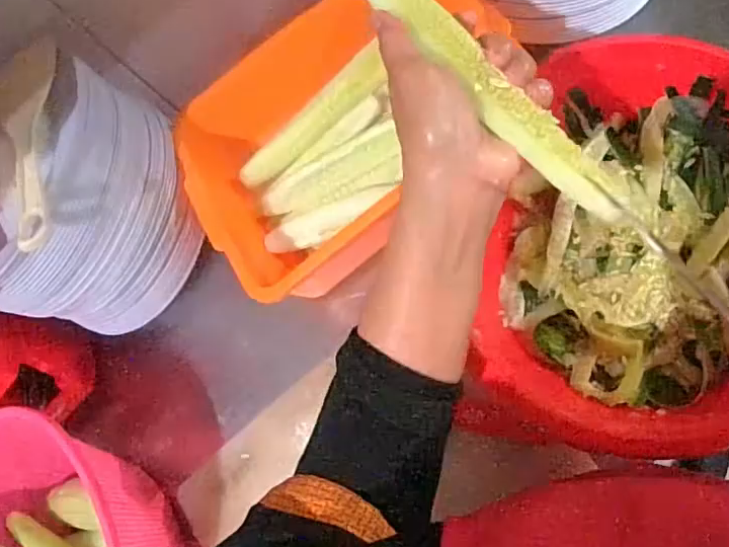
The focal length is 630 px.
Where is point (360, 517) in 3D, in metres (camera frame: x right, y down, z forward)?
(-0.007, 0.128, 0.319)

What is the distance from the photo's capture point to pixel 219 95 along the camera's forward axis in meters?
0.581

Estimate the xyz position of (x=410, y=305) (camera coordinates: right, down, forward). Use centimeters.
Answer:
(2.3, 1.6, 32.0)

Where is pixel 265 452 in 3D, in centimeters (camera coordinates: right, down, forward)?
(-9.6, 15.8, 55.4)

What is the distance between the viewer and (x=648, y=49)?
429mm

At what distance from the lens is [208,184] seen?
1.872 ft

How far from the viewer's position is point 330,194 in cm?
58.8

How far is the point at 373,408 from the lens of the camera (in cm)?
34.1

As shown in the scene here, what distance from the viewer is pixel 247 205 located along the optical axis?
596mm

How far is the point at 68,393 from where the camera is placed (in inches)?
25.06

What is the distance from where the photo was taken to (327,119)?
602 mm

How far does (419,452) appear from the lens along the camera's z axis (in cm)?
33.6
